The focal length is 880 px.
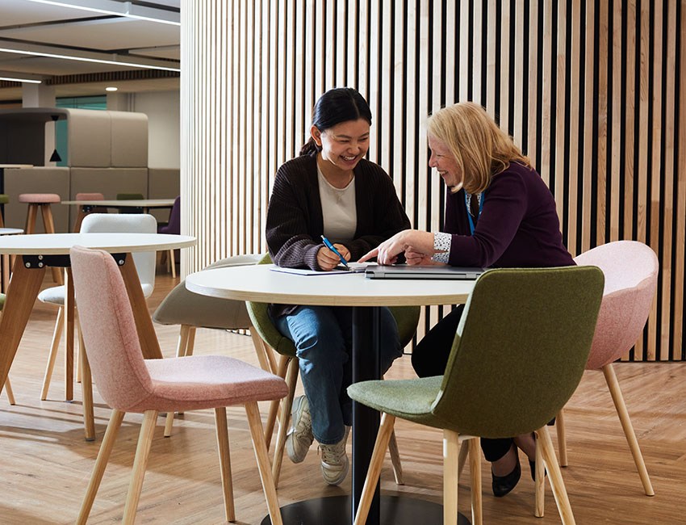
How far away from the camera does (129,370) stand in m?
2.33

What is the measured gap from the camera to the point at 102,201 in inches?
432

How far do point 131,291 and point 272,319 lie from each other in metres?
1.26

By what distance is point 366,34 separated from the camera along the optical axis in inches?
227

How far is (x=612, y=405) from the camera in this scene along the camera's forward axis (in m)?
4.46

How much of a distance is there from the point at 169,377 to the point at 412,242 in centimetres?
84

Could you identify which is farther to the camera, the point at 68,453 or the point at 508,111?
the point at 508,111

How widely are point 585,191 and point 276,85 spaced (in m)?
2.28

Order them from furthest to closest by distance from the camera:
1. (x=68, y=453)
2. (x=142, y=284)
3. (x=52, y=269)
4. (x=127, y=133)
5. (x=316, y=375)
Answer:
(x=127, y=133), (x=52, y=269), (x=142, y=284), (x=68, y=453), (x=316, y=375)

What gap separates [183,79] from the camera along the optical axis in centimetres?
720

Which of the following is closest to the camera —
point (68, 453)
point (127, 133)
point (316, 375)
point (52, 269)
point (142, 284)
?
point (316, 375)

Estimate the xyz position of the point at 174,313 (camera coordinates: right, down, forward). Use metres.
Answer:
(-0.72, 0.22, 3.79)

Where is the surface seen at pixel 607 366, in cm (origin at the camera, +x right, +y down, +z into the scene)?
(92, 36, 306)

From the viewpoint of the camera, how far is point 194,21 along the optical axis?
694 cm

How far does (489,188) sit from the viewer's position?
2777 millimetres

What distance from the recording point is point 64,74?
690 inches

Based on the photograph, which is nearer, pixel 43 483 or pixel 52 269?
pixel 43 483

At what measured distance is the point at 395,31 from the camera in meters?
5.70

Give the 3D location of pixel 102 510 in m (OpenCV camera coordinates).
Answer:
(-0.81, 0.83, 2.97)

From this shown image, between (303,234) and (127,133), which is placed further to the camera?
(127,133)

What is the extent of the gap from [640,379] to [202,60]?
399 cm

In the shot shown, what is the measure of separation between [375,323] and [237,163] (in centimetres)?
406

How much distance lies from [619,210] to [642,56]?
934 millimetres
